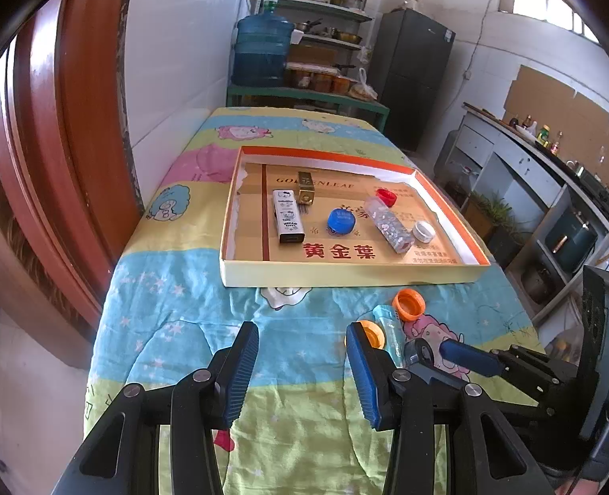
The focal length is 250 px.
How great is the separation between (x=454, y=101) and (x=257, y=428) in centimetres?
265.7

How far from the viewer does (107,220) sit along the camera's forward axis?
7.22 inches

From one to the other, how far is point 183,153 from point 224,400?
1.387 ft

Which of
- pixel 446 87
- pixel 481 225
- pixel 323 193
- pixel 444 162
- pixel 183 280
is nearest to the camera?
pixel 183 280

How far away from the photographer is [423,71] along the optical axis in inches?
64.11

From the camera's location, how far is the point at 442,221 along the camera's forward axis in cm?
32.7

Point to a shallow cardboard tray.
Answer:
[348, 276]

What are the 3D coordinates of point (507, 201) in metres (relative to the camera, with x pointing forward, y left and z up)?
(1.213, -1.355, 0.336)

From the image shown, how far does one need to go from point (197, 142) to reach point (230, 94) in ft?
2.472

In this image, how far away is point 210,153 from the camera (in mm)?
370

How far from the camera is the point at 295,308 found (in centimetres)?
19.3

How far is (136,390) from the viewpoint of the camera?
5.9 cm

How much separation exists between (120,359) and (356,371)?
0.166 m

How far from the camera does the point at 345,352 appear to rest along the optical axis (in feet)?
0.570

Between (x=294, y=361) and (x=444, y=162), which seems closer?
(x=294, y=361)

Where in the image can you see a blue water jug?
(260, 51)

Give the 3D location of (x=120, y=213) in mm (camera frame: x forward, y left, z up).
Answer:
(205, 193, 40)

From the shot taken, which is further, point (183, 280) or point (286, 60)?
point (286, 60)

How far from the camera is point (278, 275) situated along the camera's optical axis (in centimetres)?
19.3
